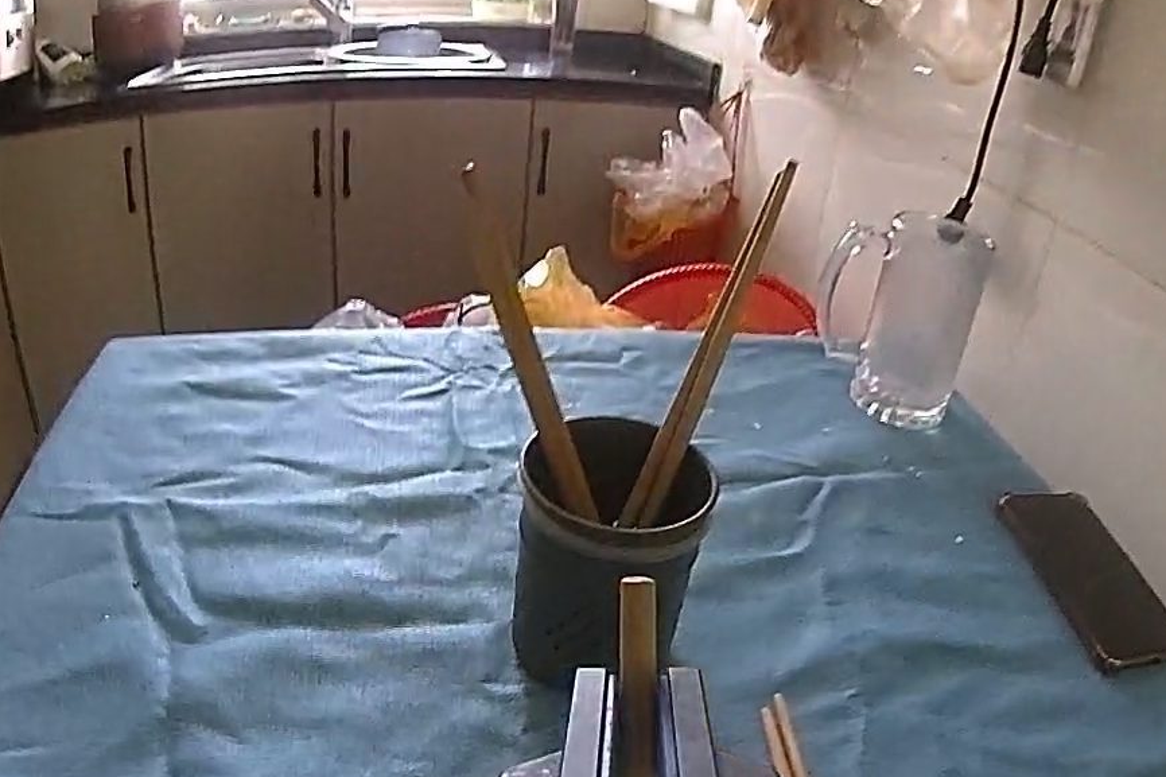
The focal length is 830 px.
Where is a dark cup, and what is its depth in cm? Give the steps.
Location: (566, 612)
Edge pixels: (520, 548), (696, 557)
Span in pixels = √((696 − 520)² + (557 − 548)²) = 176 px
True span ≈ 7.2 cm
Depth = focal length × true span / span in pixels = 830 × 7.2 / 176 = 34.0 cm
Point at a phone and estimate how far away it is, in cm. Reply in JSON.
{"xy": [1067, 544], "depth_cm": 50.3}
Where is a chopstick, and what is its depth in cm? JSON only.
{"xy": [492, 252], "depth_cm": 32.9}
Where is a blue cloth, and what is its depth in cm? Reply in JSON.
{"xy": [222, 665], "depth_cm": 34.2}
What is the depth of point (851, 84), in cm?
100.1
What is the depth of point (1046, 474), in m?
0.726
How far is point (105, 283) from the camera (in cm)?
136.3
